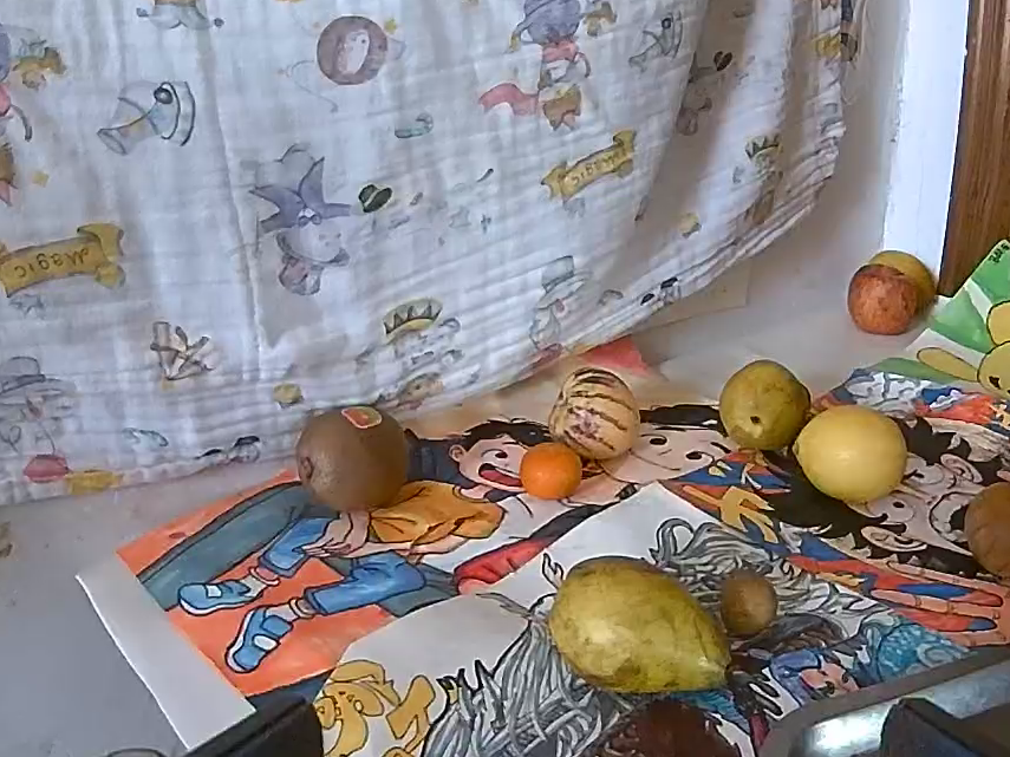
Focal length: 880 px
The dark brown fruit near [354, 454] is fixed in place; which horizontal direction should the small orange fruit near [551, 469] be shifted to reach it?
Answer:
Left.
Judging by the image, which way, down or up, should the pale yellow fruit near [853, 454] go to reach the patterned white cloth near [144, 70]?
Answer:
Up.
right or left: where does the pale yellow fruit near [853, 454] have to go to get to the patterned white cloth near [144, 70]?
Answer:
Left.
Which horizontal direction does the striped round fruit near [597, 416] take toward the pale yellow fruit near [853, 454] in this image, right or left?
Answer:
Right.
